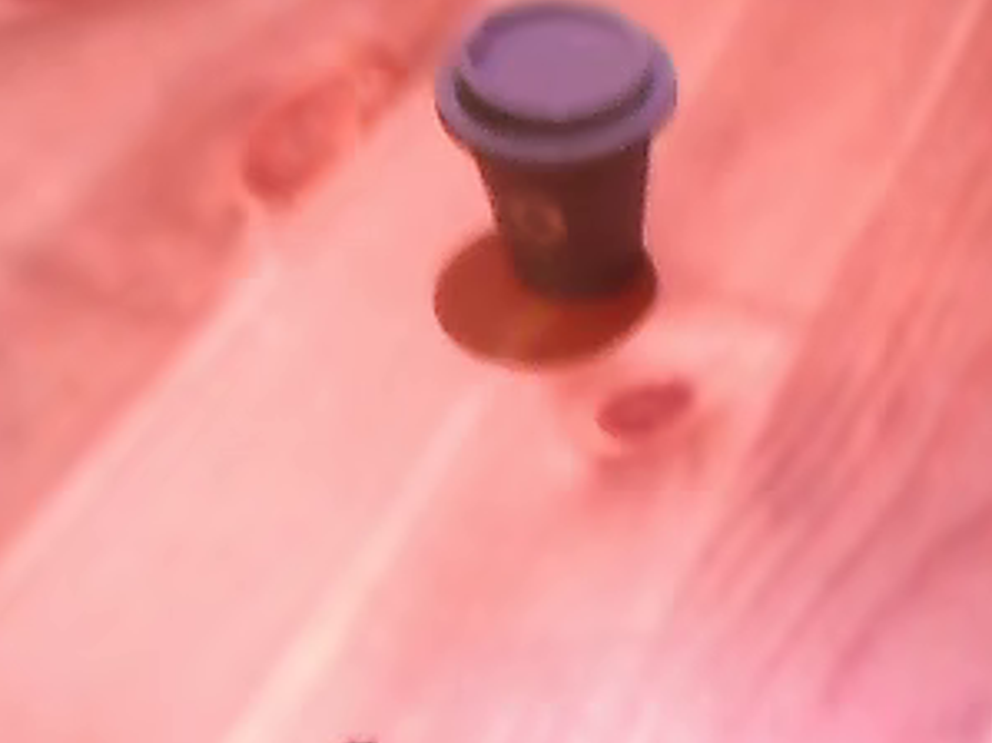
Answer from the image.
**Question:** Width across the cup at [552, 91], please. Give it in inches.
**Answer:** 1.2in

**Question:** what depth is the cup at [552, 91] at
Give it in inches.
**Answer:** 8.7in

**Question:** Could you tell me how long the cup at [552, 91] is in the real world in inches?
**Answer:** 1.8in

